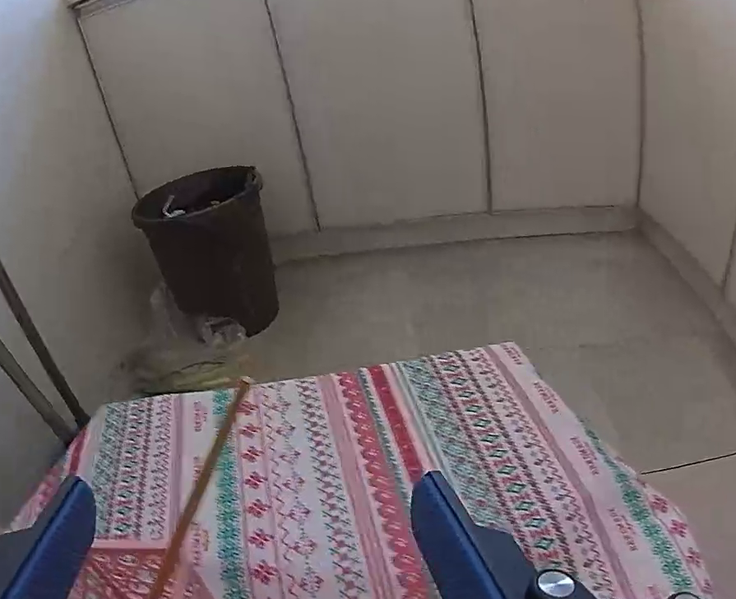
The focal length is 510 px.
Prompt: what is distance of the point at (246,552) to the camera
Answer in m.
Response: About 0.328 m

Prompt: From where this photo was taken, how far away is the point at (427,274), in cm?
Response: About 114.4 cm

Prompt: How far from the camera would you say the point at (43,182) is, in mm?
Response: About 736 mm

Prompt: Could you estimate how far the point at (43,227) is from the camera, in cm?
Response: About 72.6 cm

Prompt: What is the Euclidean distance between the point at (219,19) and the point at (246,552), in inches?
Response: About 38.0 in

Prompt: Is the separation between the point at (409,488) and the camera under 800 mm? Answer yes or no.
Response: Yes

